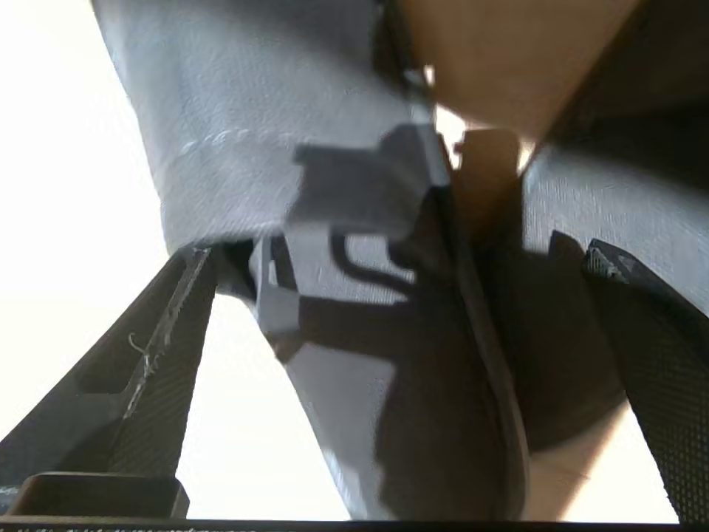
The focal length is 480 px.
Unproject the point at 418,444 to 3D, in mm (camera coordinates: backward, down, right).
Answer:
(-113, 43, 15)

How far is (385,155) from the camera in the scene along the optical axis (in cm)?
10.5

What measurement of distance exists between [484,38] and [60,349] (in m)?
0.24

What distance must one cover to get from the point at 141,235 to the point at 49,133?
0.06m

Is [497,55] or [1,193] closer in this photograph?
[497,55]

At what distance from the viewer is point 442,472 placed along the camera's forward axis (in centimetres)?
11.3

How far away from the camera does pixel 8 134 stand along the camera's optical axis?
0.21m

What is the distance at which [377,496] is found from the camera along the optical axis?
0.12 meters

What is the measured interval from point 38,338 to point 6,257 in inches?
1.67

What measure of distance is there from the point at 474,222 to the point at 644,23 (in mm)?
81

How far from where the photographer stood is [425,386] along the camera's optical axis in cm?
11.0

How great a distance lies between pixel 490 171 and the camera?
0.17 metres

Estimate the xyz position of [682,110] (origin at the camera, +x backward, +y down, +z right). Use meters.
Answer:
(-0.102, -0.034, 0.072)

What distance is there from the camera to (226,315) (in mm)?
209

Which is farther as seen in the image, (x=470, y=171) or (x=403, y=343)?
(x=470, y=171)

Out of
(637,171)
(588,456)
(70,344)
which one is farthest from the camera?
(70,344)

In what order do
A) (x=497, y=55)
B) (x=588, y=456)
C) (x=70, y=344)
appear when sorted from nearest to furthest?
(x=497, y=55), (x=588, y=456), (x=70, y=344)

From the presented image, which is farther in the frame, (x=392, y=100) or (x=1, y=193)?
(x=1, y=193)

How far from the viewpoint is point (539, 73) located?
0.15 m

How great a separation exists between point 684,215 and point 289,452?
191 millimetres

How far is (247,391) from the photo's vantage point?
221mm

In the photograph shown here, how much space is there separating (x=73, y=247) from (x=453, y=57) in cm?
18.2

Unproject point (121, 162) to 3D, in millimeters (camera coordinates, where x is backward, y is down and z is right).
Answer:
(-198, -43, -96)
